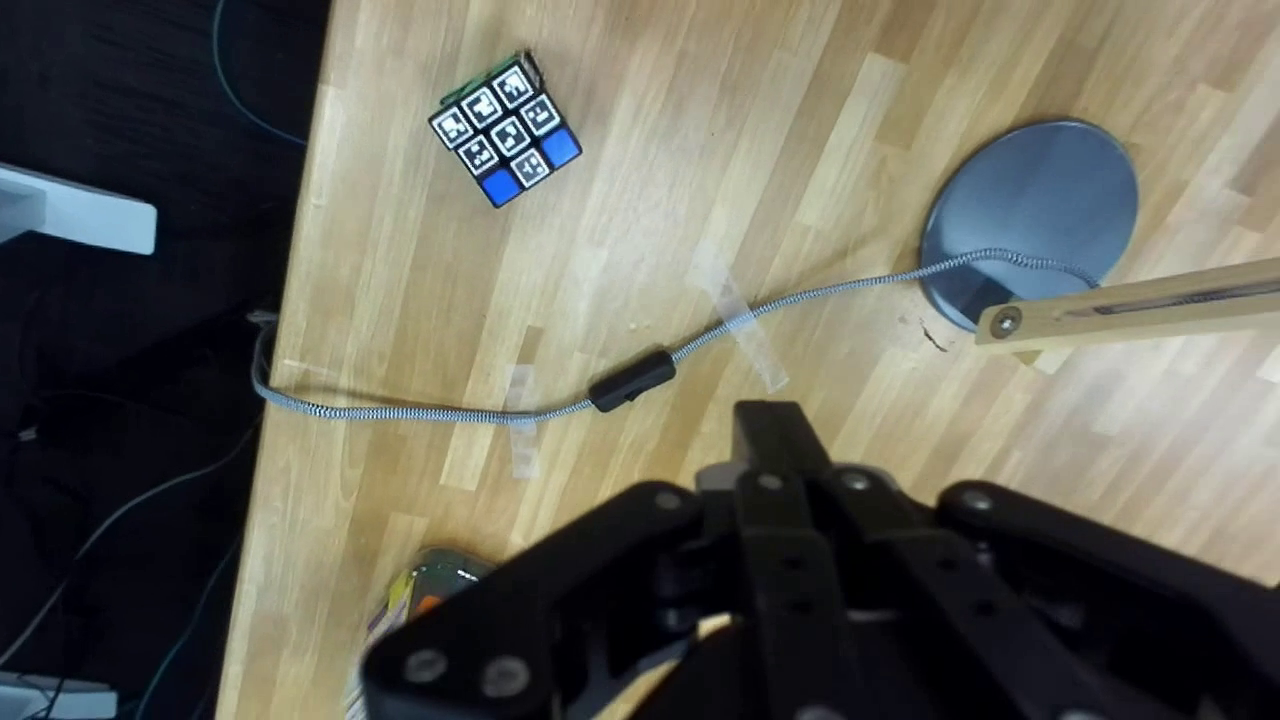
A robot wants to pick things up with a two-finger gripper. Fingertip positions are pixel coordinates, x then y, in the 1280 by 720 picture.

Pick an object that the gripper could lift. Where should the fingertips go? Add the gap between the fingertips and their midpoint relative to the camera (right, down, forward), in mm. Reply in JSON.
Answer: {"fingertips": [[448, 163], [570, 84]], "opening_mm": 77, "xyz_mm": [-69, -127, 388]}

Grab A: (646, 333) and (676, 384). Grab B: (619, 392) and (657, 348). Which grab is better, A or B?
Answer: A

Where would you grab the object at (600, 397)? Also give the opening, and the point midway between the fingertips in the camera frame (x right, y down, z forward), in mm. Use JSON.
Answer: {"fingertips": [[626, 347], [650, 394]], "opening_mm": 41, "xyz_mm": [-1, 5, 492]}

